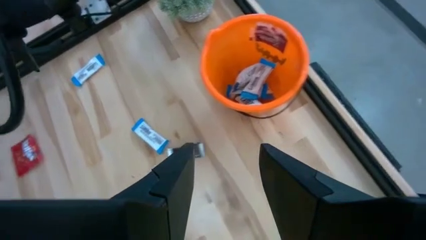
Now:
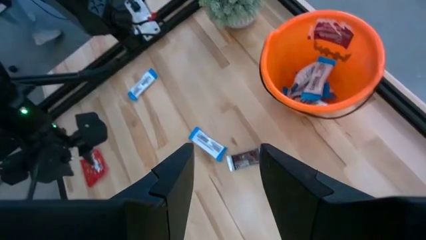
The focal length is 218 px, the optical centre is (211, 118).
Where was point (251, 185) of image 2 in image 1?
hidden
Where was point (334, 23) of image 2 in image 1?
[271, 28]
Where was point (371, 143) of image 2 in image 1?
[299, 142]
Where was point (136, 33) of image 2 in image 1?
[84, 13]
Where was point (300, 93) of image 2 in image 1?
[240, 91]
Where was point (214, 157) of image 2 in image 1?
[155, 149]
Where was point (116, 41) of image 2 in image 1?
[62, 21]
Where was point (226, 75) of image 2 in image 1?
[175, 68]
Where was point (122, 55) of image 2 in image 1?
[67, 36]
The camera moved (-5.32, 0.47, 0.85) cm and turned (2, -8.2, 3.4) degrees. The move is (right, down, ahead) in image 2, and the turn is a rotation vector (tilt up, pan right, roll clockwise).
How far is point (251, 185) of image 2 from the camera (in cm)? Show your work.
Same point in image 1: hidden, so can't triangulate
Depth ≈ 43.2 cm
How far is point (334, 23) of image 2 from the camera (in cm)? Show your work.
Same point in image 1: (271, 28)
Lens distortion: small
Without the rotation = (271, 28) rotated by (-2, 8.2, -3.4) degrees = (299, 28)
Parallax in x = 299 - 334 = -35 px
Pixels from centre = 299 - 211 = 88 px
Depth = (focal length × move right - pixels from centre × move ahead) / parallax = (218 × (-5.32) - 88 × 0.85) / (-35) = (-1159.76 - 74.8) / (-35) = -1234.56 / (-35) = 35.3 cm
